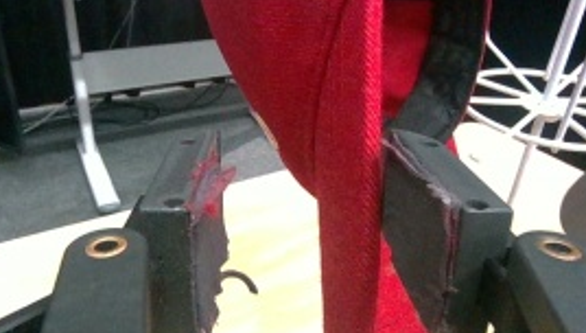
lens-to-red cap at [322, 108] distance: 0.11 metres
point [353, 60] depth: 0.09 metres
range to point [176, 47]: 1.66 metres
point [29, 119] camera distance: 1.86 metres
point [53, 123] camera depth: 1.89 metres
point [90, 38] vs point [514, 14] depth delta: 0.39 metres
distance between the red cap at [322, 108] and point [75, 79]: 1.59 metres
point [75, 79] distance from lens: 1.49 metres
